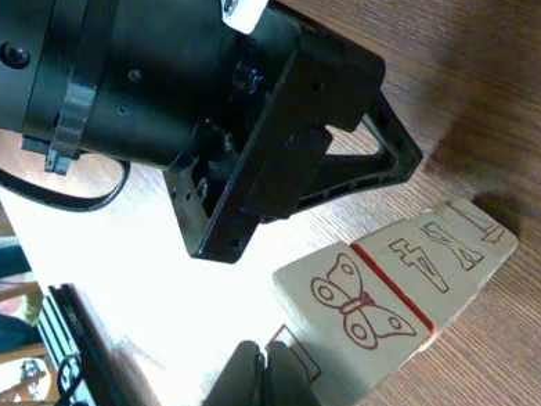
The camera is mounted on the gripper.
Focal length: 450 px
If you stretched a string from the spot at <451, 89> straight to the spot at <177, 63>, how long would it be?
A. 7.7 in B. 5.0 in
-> B.
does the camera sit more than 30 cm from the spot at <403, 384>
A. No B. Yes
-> A.
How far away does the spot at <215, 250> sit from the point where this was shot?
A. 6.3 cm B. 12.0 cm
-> B.
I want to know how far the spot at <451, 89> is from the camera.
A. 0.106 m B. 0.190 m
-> B.
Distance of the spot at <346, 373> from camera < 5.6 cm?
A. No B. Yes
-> A.
